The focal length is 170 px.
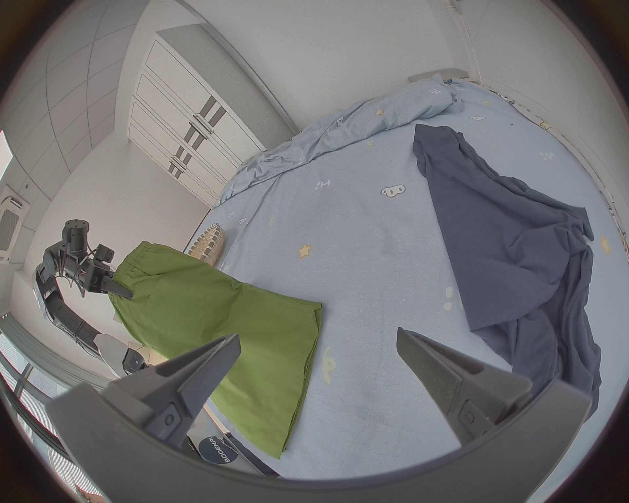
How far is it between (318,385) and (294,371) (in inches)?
1.70

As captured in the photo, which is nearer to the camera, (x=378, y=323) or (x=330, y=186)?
(x=378, y=323)

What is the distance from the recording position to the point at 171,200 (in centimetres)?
205.6

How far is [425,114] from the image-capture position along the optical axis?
15.84 inches

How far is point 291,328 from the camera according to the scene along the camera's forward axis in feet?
0.87

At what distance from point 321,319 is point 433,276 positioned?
0.18 metres

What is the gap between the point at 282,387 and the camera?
0.22 meters

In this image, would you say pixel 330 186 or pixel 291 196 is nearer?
pixel 330 186

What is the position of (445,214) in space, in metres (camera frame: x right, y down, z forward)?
(0.223, -0.065, 0.240)

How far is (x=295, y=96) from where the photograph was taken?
121.4 centimetres

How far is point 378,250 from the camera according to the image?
28.1 cm

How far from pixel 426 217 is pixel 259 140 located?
1.44 meters

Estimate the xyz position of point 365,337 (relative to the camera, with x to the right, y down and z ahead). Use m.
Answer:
(0.072, 0.119, 0.218)

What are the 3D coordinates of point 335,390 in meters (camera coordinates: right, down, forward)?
(0.030, 0.192, 0.195)

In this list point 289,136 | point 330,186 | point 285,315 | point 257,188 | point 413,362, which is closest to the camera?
point 413,362

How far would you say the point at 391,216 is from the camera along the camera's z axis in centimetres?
30.3

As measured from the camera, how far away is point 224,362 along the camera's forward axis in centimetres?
7.0

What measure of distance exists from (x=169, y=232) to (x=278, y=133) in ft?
7.19

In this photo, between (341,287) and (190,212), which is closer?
(341,287)

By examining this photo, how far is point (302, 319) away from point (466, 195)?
0.36 meters

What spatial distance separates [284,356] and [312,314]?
8.1 centimetres

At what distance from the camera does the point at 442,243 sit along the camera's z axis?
0.733 ft

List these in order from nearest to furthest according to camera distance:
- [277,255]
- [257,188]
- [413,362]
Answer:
[413,362]
[277,255]
[257,188]
